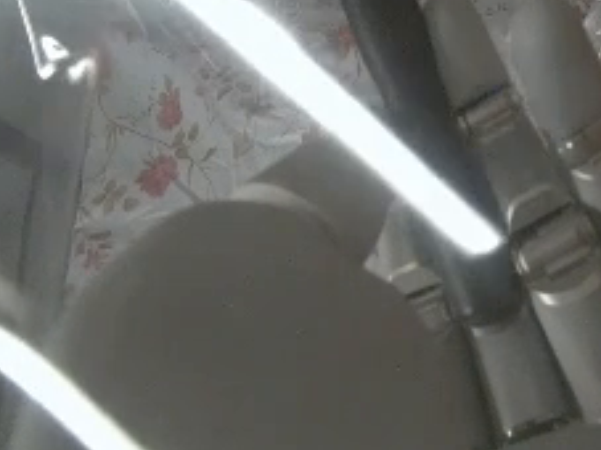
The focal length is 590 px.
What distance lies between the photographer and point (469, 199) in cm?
10.5

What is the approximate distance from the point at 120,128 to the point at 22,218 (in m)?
0.816

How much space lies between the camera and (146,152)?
0.853 metres

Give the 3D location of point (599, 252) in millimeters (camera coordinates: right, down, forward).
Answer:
(51, 4, 92)

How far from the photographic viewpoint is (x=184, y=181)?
2.609 ft

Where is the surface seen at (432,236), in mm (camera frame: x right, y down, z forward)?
(25, 2, 107)

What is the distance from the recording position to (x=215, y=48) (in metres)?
0.830

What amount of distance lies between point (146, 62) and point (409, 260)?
842 mm

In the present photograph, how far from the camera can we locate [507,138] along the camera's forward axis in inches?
4.10

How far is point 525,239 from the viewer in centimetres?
9.7

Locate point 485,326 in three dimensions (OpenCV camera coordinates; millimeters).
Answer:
(33, 17, 101)

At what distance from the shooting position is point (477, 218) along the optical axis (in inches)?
4.07

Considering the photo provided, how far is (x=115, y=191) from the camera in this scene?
85.0 cm

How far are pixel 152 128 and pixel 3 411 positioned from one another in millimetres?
898

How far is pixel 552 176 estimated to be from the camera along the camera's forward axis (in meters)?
0.099
